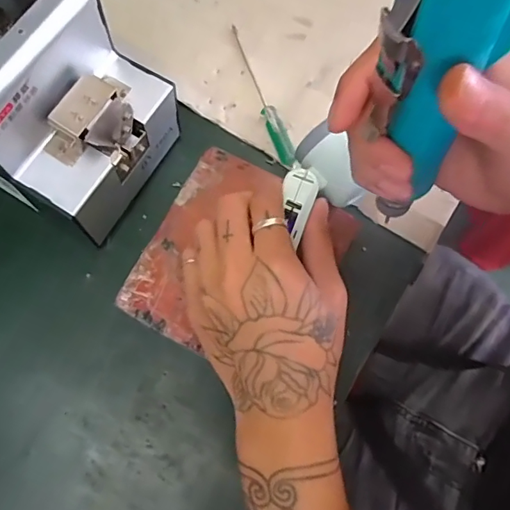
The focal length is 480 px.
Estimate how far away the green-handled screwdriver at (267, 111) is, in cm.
43.1
